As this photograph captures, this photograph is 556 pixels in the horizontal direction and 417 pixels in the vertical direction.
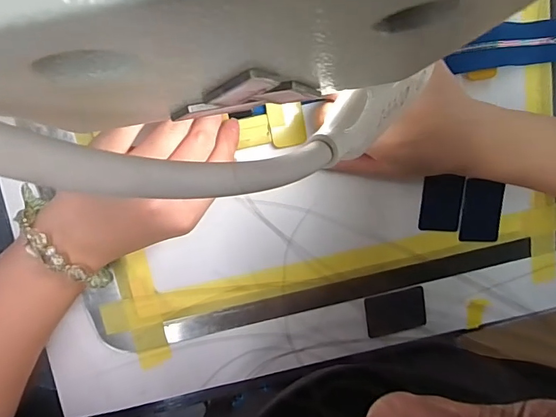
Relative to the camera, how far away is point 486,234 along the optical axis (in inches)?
13.75

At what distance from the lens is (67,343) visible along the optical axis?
0.307 m

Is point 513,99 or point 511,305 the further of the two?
point 511,305

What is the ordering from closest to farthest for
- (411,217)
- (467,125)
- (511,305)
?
1. (467,125)
2. (411,217)
3. (511,305)

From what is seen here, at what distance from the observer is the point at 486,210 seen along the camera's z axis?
349 millimetres

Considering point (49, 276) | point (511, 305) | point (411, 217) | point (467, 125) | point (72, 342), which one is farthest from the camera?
point (511, 305)

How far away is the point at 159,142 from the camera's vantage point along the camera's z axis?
0.230 meters

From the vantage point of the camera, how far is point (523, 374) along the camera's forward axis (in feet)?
1.022

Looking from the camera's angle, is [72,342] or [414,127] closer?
[414,127]

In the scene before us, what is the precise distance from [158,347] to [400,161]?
221mm

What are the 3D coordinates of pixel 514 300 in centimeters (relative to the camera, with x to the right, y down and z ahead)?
(23.6, 9.1, 42.0)

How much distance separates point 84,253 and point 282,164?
182 mm

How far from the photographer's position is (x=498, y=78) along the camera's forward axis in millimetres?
325

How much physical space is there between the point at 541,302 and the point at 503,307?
0.111 feet

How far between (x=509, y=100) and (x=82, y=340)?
375 millimetres

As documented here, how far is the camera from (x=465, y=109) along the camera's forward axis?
0.275 meters

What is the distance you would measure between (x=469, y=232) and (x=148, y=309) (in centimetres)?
26.1

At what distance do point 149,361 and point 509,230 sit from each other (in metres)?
0.308

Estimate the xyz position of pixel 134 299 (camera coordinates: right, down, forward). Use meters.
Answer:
(-0.105, 0.066, 0.307)

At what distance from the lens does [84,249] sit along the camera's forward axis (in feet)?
0.817

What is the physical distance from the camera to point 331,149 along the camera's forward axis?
0.428ft

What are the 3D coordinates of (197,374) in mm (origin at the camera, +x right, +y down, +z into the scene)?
(-64, 132, 337)

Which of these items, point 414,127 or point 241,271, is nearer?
point 414,127
